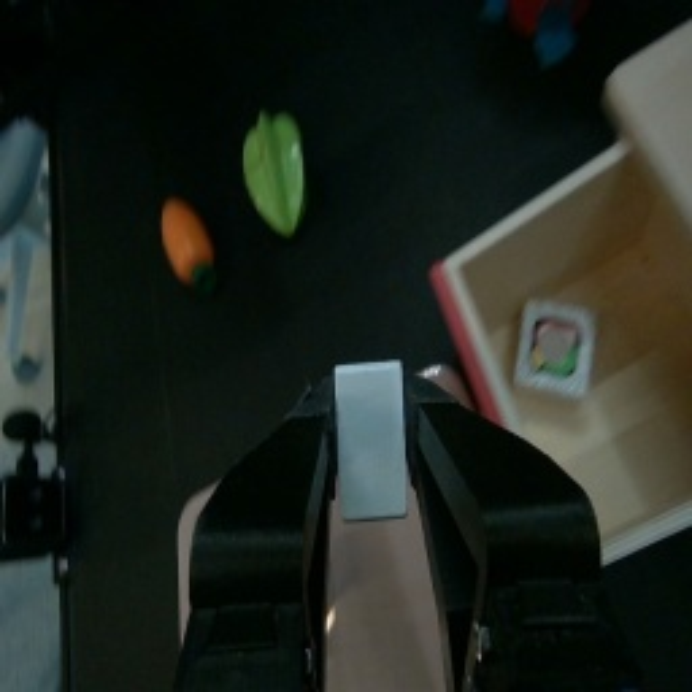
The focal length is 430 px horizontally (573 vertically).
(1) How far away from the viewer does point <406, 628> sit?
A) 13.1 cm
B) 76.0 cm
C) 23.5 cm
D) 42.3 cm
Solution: C
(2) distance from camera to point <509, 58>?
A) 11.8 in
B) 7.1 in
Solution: A
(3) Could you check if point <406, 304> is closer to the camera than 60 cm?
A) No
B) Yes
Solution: B
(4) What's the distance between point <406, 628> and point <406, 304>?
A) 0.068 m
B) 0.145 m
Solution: B
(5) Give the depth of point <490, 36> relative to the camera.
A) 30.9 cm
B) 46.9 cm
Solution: A
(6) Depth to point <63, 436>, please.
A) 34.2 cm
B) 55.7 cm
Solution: A
